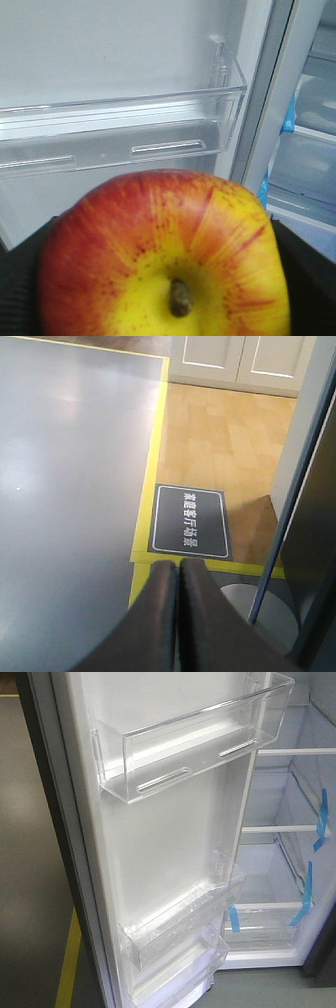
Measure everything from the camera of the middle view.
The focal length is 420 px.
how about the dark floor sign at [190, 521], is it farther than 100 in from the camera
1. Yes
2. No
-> 2
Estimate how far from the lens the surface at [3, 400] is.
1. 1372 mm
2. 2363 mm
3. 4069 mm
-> 2
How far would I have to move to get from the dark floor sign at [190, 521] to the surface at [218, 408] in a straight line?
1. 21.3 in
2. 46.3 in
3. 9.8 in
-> 2
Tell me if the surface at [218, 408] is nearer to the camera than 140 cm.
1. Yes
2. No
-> 2
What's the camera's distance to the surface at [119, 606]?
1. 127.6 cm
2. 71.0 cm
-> 1
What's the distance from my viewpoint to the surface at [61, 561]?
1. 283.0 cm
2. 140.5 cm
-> 2
